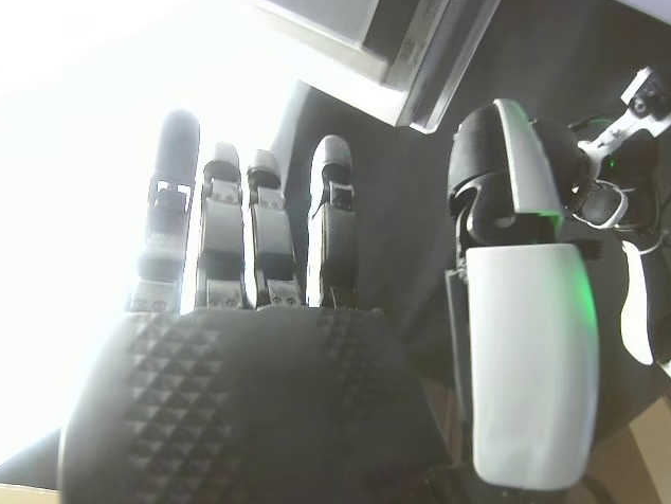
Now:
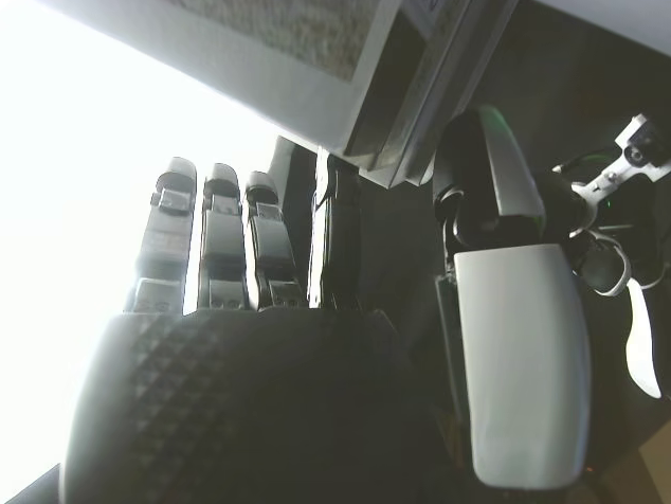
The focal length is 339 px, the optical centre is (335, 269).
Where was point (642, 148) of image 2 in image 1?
[646, 99]
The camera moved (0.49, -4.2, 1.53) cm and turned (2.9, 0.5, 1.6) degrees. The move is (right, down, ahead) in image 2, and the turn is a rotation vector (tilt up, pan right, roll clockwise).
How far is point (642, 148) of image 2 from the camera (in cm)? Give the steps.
Match in image 1: (646, 99)
Lens distortion: too large to triangulate
Estimated depth ~ 32.1 cm
